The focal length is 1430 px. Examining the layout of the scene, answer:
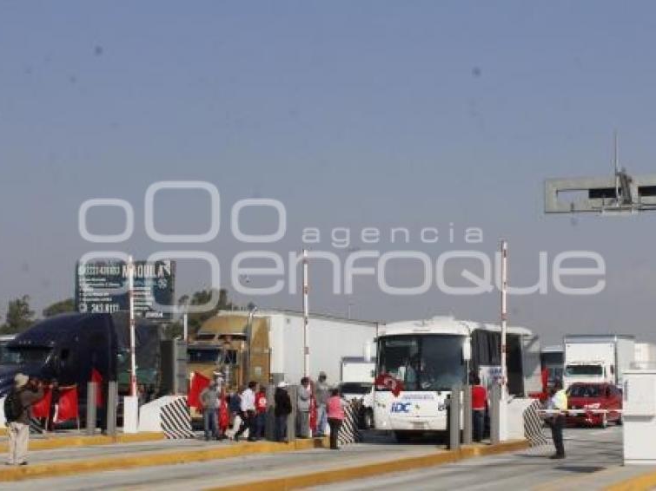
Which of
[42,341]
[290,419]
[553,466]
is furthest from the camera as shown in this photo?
[42,341]

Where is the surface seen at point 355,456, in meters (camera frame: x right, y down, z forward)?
(0.61, 4.60, 31.02)

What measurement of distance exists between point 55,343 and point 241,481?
18.4 meters

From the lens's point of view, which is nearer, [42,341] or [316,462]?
[316,462]

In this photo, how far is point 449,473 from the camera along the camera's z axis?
27.3m

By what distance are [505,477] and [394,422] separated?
425 inches

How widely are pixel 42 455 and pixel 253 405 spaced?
657cm

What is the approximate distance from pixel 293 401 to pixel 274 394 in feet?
2.85

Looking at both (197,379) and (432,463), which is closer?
(432,463)

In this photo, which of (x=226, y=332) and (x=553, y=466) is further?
(x=226, y=332)

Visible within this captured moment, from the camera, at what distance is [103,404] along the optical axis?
38.9m

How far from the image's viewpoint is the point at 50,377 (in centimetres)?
3976

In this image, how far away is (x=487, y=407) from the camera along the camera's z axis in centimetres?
3682

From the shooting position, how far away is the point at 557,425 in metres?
30.3

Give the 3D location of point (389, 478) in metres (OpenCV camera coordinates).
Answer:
(1.12, 4.25, 25.96)

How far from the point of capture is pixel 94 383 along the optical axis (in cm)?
3486

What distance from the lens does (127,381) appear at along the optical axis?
42765mm

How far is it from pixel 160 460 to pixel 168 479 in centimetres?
429

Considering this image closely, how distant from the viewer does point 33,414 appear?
36.4 m

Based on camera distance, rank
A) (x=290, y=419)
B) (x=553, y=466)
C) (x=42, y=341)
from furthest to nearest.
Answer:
(x=42, y=341) → (x=290, y=419) → (x=553, y=466)

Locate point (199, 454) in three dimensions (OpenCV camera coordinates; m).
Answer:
(-2.75, 4.46, 30.43)

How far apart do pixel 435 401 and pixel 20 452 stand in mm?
13050

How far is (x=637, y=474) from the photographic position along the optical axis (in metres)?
23.1
